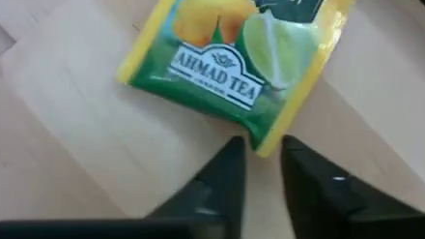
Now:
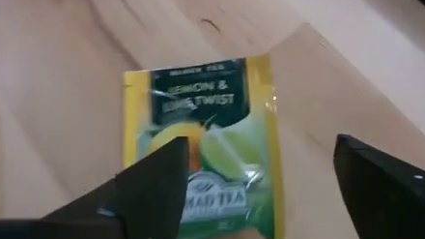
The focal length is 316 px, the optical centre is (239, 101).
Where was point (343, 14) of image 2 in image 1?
out of view
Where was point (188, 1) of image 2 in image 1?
out of view
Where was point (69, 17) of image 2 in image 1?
out of view
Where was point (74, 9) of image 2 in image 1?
out of view
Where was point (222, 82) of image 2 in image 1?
moved
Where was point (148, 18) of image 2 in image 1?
out of view
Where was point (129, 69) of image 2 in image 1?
out of view
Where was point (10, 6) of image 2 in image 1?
out of view
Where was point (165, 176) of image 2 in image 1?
on the gripper
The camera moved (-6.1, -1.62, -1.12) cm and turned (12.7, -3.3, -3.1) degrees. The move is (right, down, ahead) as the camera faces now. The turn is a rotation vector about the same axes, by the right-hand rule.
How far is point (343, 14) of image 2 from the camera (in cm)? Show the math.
In image 1: out of view, so can't triangulate
Depth: about 15.4 cm
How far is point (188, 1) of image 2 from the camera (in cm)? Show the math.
In image 1: out of view, so can't triangulate
Depth: about 15.2 cm
